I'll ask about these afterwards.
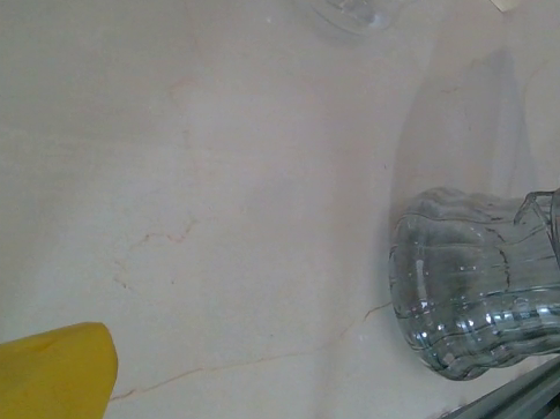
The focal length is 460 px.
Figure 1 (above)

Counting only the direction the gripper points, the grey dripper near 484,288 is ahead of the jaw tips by four inches.
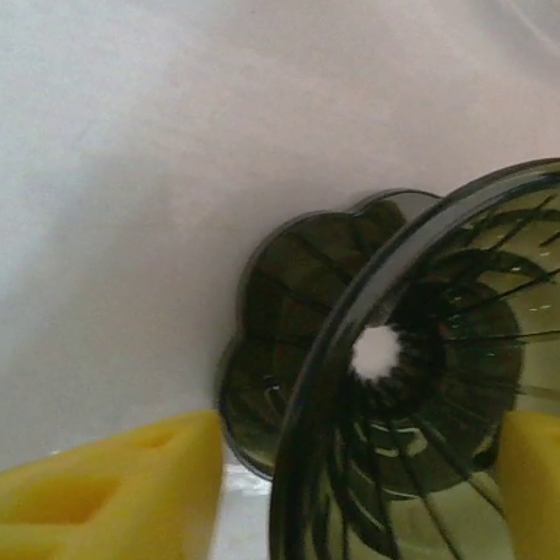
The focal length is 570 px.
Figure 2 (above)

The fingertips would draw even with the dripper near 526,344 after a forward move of two inches.
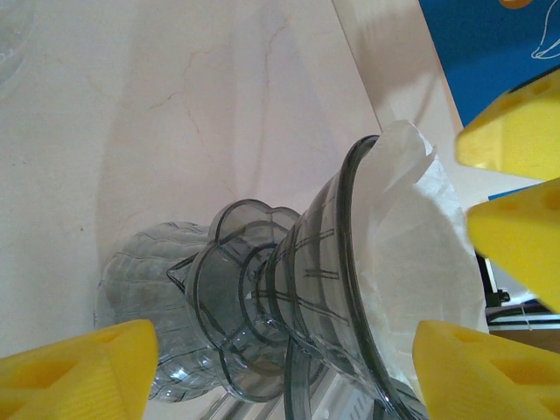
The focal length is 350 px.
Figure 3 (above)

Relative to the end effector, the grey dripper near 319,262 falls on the right.
